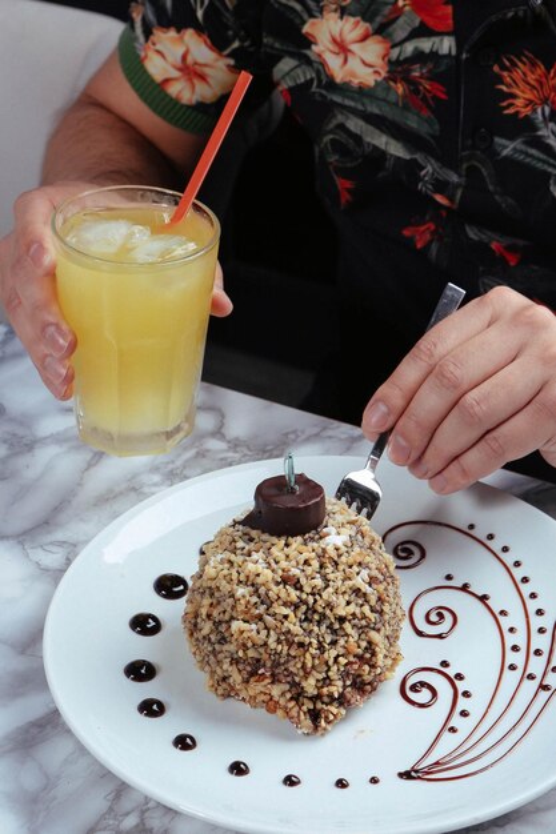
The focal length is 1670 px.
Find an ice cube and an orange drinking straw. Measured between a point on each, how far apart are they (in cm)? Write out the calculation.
Ice cube: pixel (160, 248), depth ~ 85.1 cm
Orange drinking straw: pixel (212, 145), depth ~ 83.7 cm
Gap across the image ~ 5.7 cm
Depth gap = 85.1 - 83.7 = 1.4 cm
Straight-line distance = sqrt(gap across the image**2 + depth gap**2) = sqrt(5.7**2 + 1.4**2) = 5.9 cm
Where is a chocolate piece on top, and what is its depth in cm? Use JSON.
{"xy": [287, 506], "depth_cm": 75.9}
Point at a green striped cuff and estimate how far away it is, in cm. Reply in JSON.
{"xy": [159, 93], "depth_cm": 113.2}
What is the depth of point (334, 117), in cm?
106.9
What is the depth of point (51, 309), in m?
0.87
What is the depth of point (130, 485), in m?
0.91
